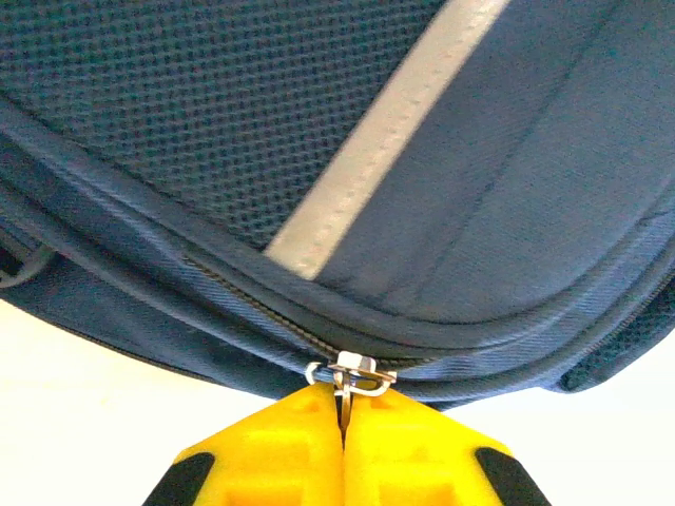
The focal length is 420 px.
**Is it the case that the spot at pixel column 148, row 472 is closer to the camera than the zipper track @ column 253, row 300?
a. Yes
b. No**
b.

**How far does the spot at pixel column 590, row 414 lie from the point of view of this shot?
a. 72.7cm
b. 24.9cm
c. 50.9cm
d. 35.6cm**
b.

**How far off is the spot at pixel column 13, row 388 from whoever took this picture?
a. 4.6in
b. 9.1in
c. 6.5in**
c.

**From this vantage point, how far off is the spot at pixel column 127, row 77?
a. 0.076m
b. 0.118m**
a.

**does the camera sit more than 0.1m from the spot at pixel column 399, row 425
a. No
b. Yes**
a.

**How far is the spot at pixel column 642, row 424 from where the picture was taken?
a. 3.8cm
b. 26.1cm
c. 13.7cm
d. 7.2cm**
b.

